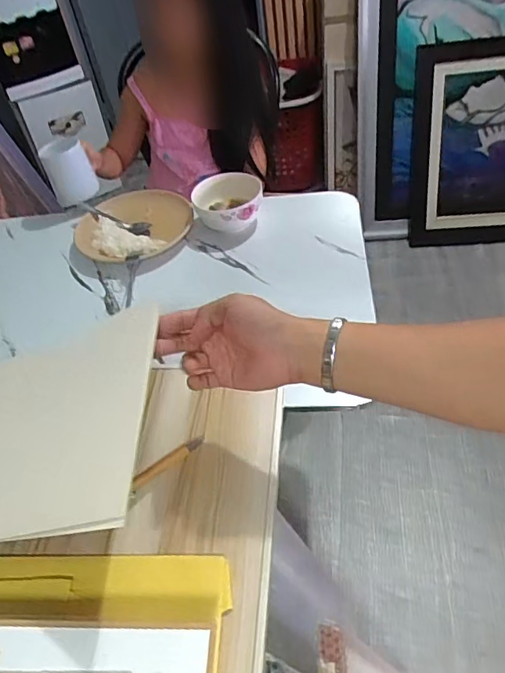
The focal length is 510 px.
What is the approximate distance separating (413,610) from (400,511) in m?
0.22

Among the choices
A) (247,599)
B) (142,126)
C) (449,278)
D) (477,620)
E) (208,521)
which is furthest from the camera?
(449,278)

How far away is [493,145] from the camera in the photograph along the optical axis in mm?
1736

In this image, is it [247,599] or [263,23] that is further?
[263,23]

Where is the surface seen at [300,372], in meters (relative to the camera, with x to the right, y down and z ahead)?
(0.040, 0.031, 0.428)

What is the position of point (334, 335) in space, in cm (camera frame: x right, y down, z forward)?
(6.7, -0.1, 41.7)

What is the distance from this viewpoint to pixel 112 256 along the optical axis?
2.949 ft

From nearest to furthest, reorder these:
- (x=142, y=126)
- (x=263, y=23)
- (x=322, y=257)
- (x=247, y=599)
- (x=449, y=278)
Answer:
(x=247, y=599)
(x=322, y=257)
(x=142, y=126)
(x=449, y=278)
(x=263, y=23)

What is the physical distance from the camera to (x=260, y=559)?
43.6cm

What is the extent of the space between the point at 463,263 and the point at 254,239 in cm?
119.4

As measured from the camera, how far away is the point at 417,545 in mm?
1153

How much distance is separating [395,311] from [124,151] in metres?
0.99

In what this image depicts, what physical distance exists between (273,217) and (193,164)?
0.36 metres

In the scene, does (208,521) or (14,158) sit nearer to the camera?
(208,521)

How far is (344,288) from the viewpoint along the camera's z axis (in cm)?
86.5

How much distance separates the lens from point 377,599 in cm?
106.9

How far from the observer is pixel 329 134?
201.1 centimetres

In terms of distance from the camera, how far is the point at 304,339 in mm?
426

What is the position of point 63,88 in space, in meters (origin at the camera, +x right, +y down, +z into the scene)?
(-0.765, -1.007, 2.091)

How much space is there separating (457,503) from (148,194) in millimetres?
985

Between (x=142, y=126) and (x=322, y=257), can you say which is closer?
(x=322, y=257)

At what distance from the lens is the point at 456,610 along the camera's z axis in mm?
1045

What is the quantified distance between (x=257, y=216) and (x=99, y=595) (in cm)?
65.1
